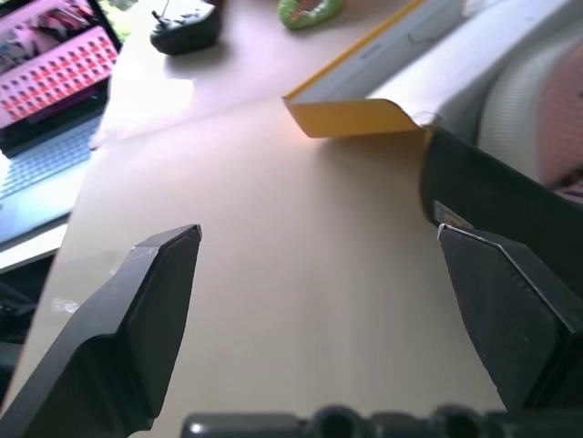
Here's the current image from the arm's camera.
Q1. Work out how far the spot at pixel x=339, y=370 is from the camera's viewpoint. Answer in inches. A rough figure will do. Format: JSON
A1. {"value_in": 7}

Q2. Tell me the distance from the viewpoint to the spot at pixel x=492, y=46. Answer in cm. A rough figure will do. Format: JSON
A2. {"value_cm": 19}

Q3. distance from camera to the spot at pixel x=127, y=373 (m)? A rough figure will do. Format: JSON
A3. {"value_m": 0.06}

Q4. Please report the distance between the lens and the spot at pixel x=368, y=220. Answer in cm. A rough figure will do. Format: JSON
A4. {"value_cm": 22}

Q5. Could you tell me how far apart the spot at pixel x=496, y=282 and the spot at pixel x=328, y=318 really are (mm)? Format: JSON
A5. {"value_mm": 126}

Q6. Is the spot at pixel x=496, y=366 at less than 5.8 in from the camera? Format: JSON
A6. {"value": true}

